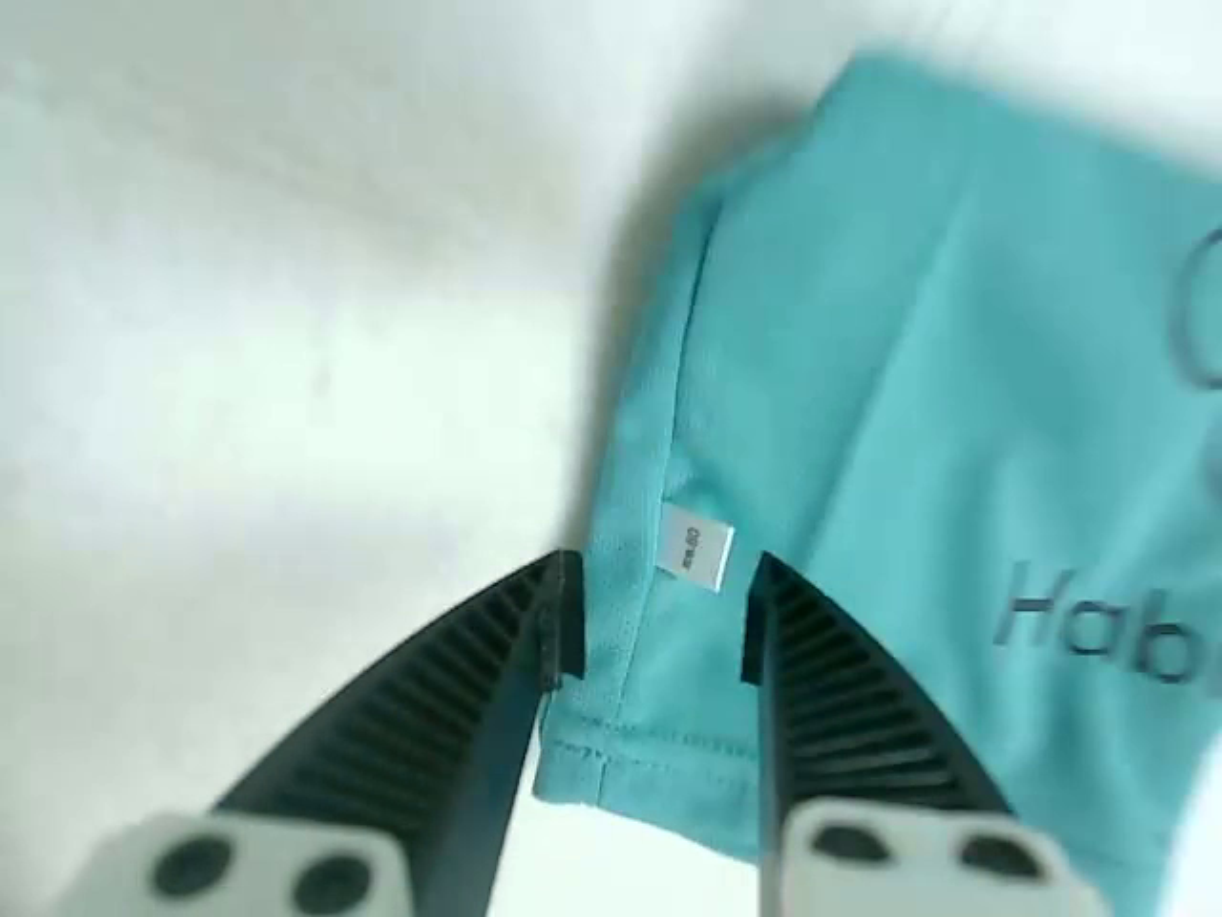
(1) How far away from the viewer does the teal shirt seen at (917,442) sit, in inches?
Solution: I'd say 6.3 in.
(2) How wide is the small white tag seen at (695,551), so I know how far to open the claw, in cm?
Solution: Probably around 1.4 cm.
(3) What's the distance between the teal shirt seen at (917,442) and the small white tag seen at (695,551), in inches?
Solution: Approximately 1.8 in.
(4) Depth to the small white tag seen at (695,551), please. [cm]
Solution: It's about 16.8 cm away.
